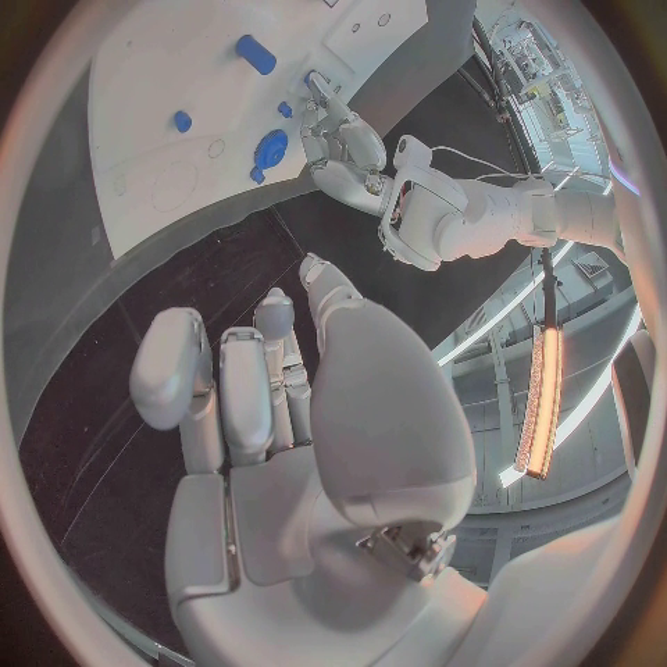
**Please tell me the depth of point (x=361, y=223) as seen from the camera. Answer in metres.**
It's roughly 0.948 metres from the lens.

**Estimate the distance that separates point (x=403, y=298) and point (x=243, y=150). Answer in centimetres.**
It's about 106.8 centimetres.

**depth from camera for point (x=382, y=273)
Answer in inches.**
41.3 inches, roughly.

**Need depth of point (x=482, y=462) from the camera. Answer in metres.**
Somewhere near 1.730 metres.

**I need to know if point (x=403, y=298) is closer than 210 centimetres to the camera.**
yep

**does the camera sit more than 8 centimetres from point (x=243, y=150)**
yep

